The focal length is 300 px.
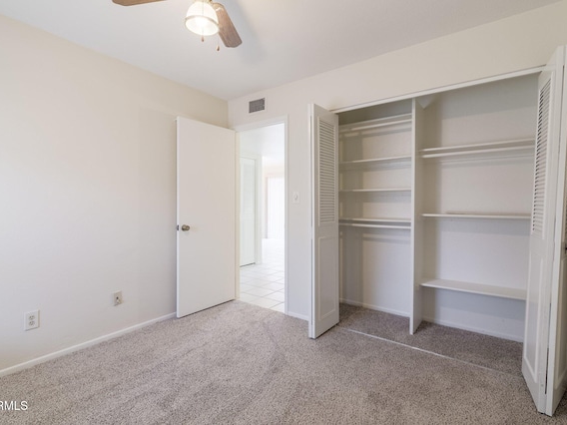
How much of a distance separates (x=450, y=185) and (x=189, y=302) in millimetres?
2884

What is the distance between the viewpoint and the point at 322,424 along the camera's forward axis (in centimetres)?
159

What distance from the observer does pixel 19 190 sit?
81.9 inches

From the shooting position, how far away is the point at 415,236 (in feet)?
8.71

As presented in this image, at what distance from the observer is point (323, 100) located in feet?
9.86

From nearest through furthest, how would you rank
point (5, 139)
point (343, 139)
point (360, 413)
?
point (360, 413) < point (5, 139) < point (343, 139)

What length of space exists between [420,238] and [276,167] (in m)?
6.97

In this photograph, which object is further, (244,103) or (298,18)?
(244,103)

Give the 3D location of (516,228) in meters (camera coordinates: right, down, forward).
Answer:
(1.97, 0.14, 2.55)

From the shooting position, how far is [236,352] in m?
2.37

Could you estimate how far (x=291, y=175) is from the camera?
3.19 metres

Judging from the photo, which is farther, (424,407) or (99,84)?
(99,84)

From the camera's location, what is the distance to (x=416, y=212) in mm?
2648

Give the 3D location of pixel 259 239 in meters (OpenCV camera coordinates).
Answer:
(-0.51, 0.56, 6.07)

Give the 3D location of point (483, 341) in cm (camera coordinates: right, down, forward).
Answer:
(170, 110, 256)

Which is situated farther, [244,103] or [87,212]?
[244,103]

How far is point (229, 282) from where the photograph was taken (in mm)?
3619

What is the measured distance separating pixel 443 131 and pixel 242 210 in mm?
3737

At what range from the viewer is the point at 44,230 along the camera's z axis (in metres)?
2.20

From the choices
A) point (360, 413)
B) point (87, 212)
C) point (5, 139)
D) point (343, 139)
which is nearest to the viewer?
point (360, 413)

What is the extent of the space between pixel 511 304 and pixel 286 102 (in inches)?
112

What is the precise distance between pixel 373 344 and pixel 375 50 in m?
2.52

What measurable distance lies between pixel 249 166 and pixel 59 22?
154 inches
